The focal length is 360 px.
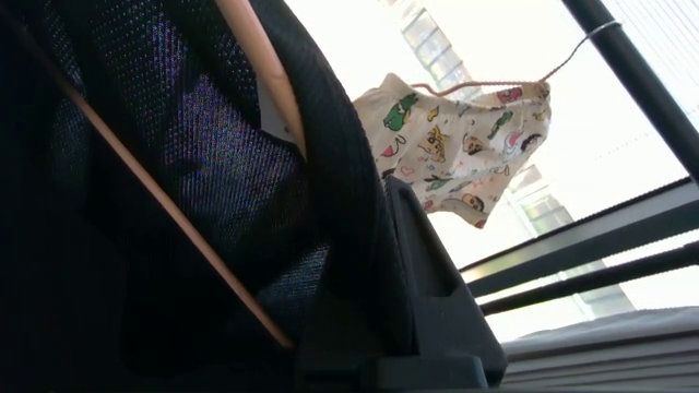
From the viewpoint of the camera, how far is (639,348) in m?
0.85

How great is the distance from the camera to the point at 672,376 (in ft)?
2.65

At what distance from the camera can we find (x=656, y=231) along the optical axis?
858mm

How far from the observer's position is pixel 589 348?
36.41 inches

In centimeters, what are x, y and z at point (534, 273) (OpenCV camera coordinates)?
(56.3, 22.6, 105.8)

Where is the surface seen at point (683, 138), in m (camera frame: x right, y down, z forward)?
(0.451, -0.082, 0.466)

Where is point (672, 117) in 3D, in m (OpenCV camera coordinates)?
(0.437, -0.110, 0.467)

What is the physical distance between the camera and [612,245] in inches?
36.20

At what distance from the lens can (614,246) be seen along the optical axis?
916 mm

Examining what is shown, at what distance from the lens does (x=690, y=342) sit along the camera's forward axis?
78.8 centimetres

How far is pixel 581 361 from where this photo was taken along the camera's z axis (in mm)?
933

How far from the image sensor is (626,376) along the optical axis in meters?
0.87
